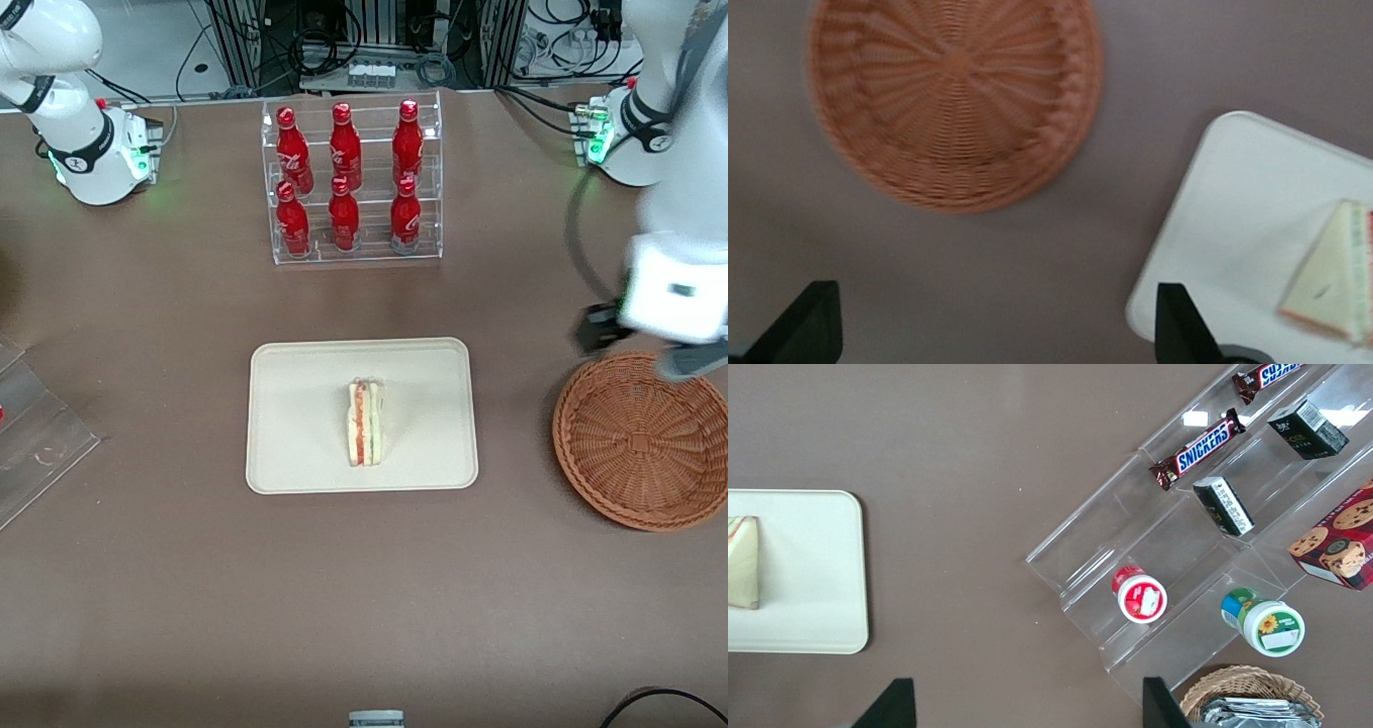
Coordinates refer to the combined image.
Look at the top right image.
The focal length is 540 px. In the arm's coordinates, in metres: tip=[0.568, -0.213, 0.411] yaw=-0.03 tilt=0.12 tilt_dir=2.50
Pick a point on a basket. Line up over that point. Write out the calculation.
Basket: pixel (956, 61)
Spot straight below the gripper: (1064, 135)
Error right in the image: about -0.114 m
Error up in the image: about 0.073 m
Image right, in the arm's axes = (cos(yaw), sin(yaw)) = (cos(-0.03), sin(-0.03)) = (1.000, -0.030)
Image up, in the arm's axes = (-sin(yaw), cos(yaw)) = (0.030, 1.000)
Move = error right * image right + error up * image up = -0.114 * (1.000, -0.030) + 0.073 * (0.030, 1.000) = (-0.112, 0.076) m
Goal = tip + move = (0.568, -0.213) + (-0.112, 0.076) = (0.456, -0.137) m
Distance to move = sqrt((-0.112)^2 + 0.076^2) = 0.135 m
Already lined up (within 0.02 m)? 0.135 >= 0.02, so no
